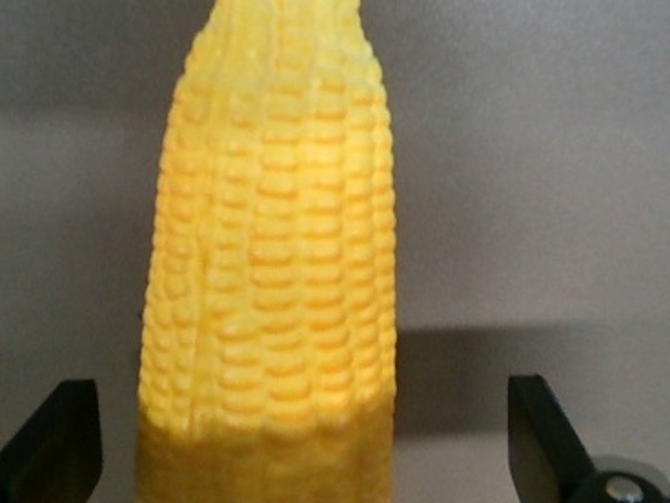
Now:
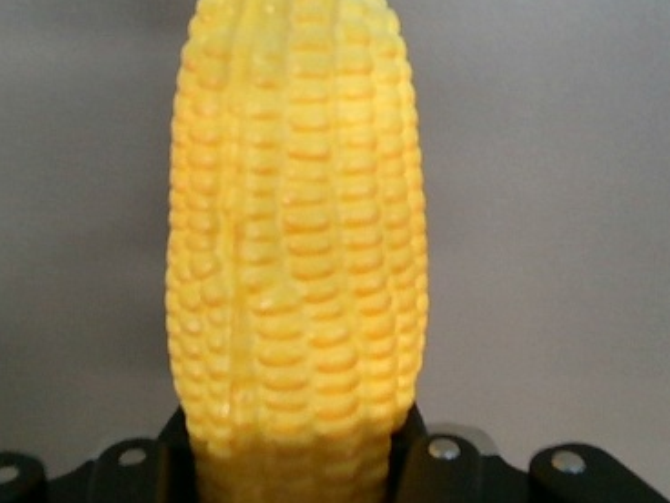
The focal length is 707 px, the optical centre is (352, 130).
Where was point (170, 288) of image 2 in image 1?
moved
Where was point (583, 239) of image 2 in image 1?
[519, 324]
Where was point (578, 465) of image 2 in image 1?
on the gripper
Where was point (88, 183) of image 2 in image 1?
out of view
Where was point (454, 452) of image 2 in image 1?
on the gripper
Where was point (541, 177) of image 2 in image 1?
[438, 212]
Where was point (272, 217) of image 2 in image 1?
moved
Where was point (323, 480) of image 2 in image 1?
moved
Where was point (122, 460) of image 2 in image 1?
on the gripper
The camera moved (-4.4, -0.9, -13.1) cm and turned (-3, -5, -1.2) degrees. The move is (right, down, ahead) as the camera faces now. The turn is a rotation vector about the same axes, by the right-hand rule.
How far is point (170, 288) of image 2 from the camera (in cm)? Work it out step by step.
Same point in image 1: it moved, so can't triangulate
Estimated depth ≈ 12.5 cm
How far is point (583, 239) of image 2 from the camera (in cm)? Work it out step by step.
Same point in image 1: (519, 324)
Lens distortion: small
Without the rotation = (519, 324) rotated by (3, 5, 1.2) degrees = (579, 293)
Parallax in y = 293 − 239 = 54 px
Pixels from centre = 293 − 130 = 163 px
Depth = (focal length × move down − pixels from centre × move ahead) ÷ parallax = (707 × (-0.9) − 163 × (-13.1)) ÷ 54 = (-636.3 − (-2135.3)) ÷ 54 = 1499 ÷ 54 = 27.8 cm
